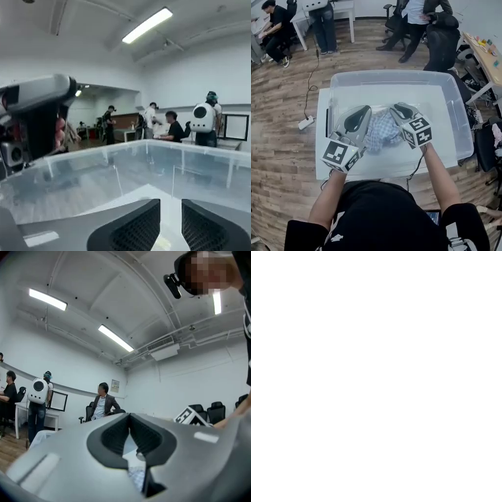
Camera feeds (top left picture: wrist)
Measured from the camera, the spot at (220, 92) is 195 cm away.
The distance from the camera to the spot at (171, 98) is 318 cm.
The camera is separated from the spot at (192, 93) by 257 cm.
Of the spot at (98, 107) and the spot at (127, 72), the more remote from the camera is the spot at (98, 107).
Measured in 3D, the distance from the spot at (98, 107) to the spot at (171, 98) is 581 cm.
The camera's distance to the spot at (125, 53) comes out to 373 cm.
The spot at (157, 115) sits 377 cm from the camera.
